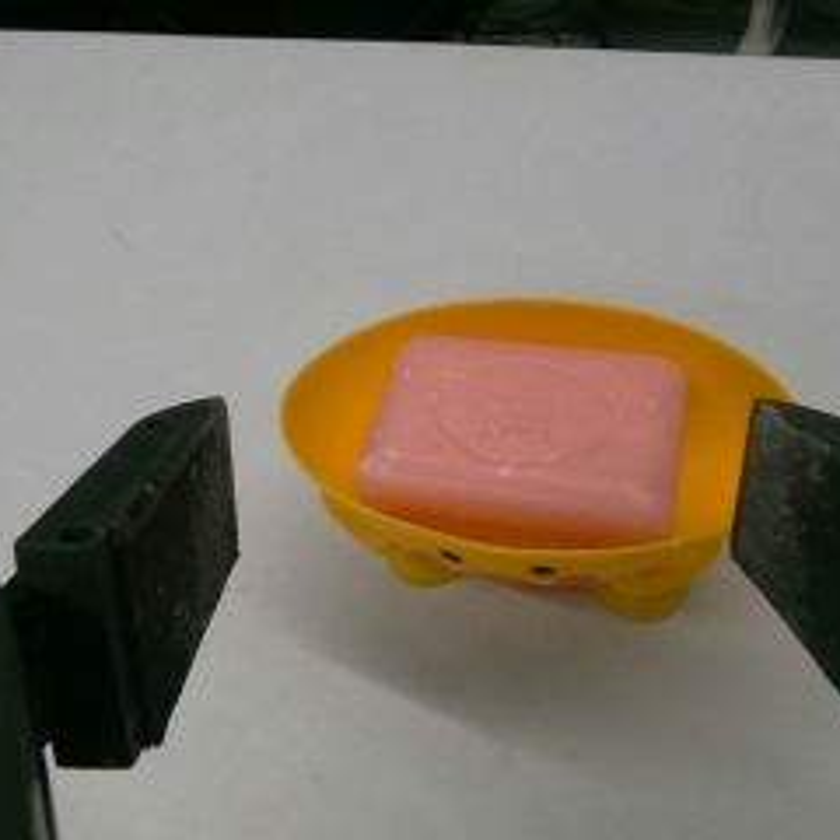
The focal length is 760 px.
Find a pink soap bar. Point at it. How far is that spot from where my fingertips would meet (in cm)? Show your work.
Where the fingertips would meet: pixel (482, 463), depth ≈ 11.2 cm
Pink soap bar: pixel (523, 439), depth ≈ 18.2 cm
Forward = object depth - fingertip depth = 18.2 - 11.2 = 7.0 cm
Right of the fingertips ≈ 1.5 cm
Down from the fingertips ≈ -0.2 cm
Distance = sqrt(forward^2 + right^2 + down^2) = sqrt(7.0^2 + 1.5^2 + (-0.2)^2) = 7.2 cm
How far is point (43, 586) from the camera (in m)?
0.068
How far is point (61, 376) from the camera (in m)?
0.312
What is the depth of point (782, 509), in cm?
9.2
